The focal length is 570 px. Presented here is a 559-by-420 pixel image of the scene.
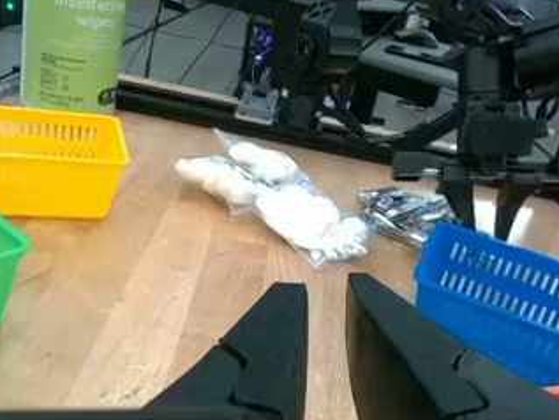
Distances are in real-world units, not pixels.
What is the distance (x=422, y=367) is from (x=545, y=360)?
0.333 metres

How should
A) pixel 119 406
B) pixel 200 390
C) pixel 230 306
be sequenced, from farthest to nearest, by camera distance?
1. pixel 230 306
2. pixel 119 406
3. pixel 200 390

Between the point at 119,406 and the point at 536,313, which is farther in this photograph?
the point at 536,313

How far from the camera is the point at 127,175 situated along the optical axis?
0.562m

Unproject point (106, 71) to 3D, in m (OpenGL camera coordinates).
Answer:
(-0.202, 0.162, -0.658)

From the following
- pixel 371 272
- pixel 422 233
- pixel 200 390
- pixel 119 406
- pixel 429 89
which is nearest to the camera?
pixel 200 390

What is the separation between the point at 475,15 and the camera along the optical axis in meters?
0.522

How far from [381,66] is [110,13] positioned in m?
0.618

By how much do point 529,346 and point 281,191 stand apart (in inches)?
9.88

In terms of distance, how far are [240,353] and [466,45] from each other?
1.745 feet

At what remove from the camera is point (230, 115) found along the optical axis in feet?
2.428

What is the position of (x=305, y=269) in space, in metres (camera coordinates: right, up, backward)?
(0.022, -0.048, -0.473)

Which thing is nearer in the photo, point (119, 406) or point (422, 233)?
point (119, 406)

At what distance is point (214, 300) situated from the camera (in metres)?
0.406

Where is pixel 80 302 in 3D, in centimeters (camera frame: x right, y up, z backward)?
(-13.0, -6.0, -37.2)

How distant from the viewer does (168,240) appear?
46.5 cm

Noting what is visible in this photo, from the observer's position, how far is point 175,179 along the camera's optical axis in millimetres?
576

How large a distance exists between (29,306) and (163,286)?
3.55 inches

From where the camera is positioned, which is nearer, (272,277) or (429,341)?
(429,341)

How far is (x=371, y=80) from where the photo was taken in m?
1.124

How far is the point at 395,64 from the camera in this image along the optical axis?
1.100 meters

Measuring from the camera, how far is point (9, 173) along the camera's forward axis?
1.383 feet

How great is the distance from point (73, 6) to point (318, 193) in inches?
12.94
